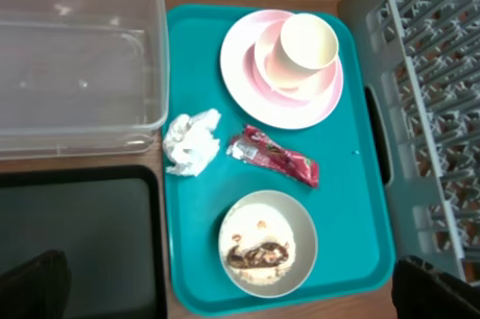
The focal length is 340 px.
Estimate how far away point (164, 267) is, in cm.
39.3
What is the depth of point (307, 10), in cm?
54.1
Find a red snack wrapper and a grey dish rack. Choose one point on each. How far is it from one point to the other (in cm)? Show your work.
Red snack wrapper: pixel (254, 148), depth ≈ 44.8 cm
Grey dish rack: pixel (421, 38), depth ≈ 51.9 cm
Gap in the image plane ≈ 31.3 cm
Depth gap = 51.9 - 44.8 = 7.1 cm
Total distance = √(gap in the image plane² + depth gap²) = √(31.3² + 7.1²) = 32.1 cm
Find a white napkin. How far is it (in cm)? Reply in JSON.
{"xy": [191, 146], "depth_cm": 37.8}
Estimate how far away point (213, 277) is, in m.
0.410
